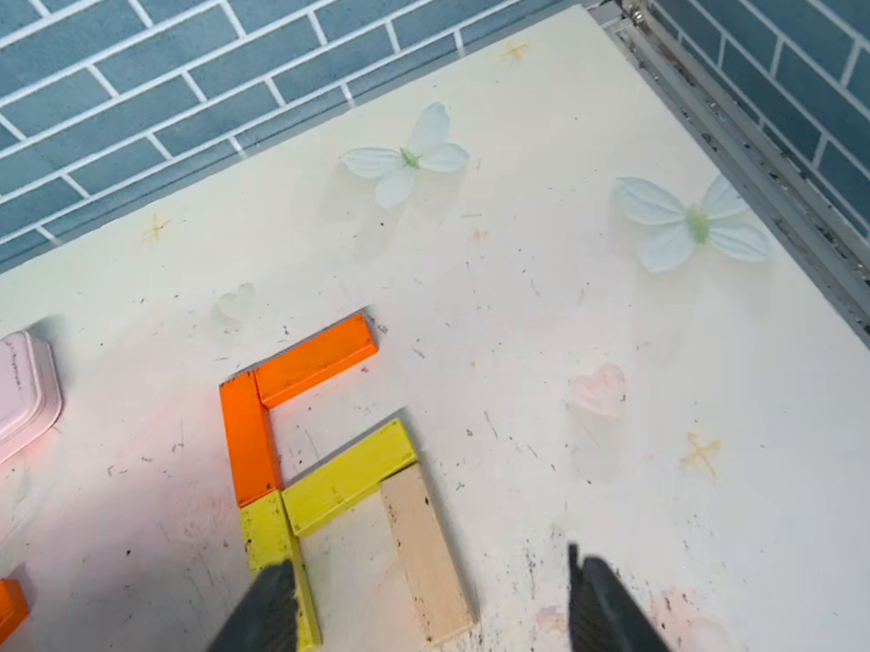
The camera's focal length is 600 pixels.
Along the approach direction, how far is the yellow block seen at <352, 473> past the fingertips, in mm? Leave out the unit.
225
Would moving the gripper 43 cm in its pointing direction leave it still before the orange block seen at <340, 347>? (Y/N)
N
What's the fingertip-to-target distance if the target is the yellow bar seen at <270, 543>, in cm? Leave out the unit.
32.6
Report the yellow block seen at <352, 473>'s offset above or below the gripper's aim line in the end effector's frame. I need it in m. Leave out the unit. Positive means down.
+0.212
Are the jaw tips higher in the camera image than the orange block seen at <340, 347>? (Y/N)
N
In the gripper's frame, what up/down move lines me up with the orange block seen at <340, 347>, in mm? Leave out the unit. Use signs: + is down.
+174
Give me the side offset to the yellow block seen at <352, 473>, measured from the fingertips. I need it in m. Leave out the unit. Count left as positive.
+0.044
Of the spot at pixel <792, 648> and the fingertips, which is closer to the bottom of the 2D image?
the spot at pixel <792, 648>
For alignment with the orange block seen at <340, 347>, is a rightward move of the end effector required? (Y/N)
N
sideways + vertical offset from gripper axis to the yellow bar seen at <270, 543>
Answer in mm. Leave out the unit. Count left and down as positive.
(+96, +241)
